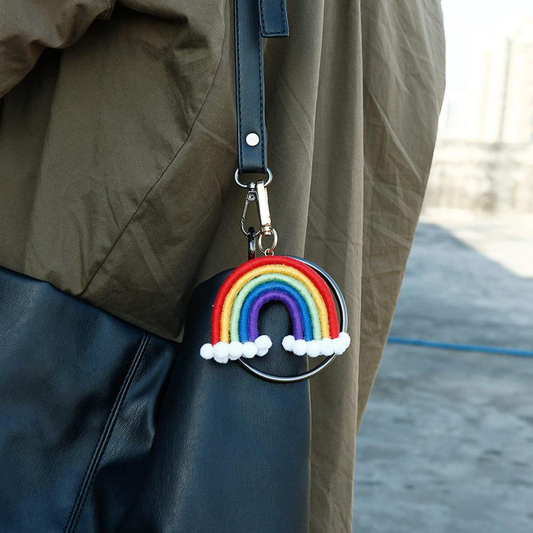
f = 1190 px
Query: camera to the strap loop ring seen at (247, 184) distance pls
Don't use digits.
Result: Seventy-nine centimetres
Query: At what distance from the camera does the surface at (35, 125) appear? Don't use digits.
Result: Eighty-one centimetres
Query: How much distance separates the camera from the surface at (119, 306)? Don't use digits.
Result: Eighty-two centimetres
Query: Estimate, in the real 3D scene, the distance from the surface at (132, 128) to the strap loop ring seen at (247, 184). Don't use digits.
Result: Eight centimetres
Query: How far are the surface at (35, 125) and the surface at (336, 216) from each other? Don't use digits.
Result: Twenty-three centimetres
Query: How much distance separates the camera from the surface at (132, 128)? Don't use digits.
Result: Seventy-nine centimetres
